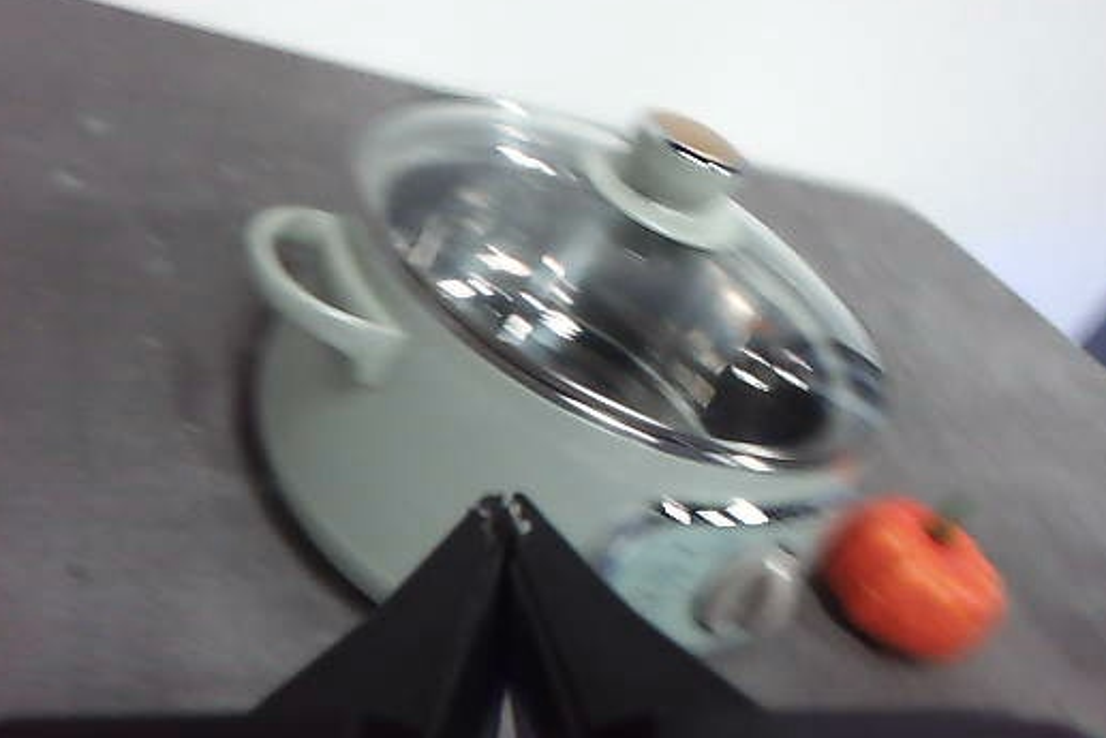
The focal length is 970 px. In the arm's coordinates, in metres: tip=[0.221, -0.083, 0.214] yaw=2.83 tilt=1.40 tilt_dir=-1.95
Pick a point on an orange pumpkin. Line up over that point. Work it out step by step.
Orange pumpkin: pixel (908, 576)
Where the gripper would land: below the picture
Error right in the picture ≈ 0.273 m
Error up in the picture ≈ 0.238 m
Picture right, in the arm's axes = (cos(yaw), sin(yaw)) = (cos(2.83), sin(2.83)) = (-0.952, 0.307)
Picture up, in the arm's axes = (-sin(yaw), cos(yaw)) = (-0.307, -0.952)
Move = error right × picture right + error up × picture up = 0.273 × (-0.952, 0.307) + 0.238 × (-0.307, -0.952) = (-0.333, -0.143) m
Target = tip + move = (0.221, -0.083) + (-0.333, -0.143) = (-0.112, -0.226) m
Length of the move = √((-0.333)² + (-0.143)²) = 0.362 m
Lined up before the move (within 0.02 m)? 0.362 ≥ 0.02, so no
